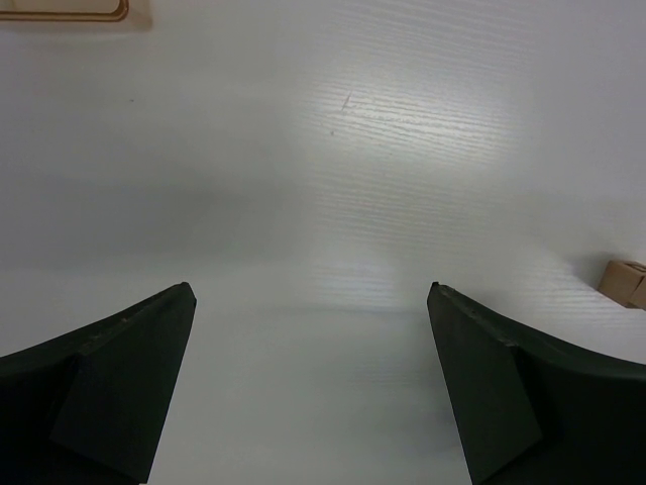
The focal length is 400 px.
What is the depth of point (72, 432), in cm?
7.8
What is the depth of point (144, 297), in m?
0.268
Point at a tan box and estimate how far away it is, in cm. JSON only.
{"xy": [622, 283], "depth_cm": 31.8}
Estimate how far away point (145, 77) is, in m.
0.222
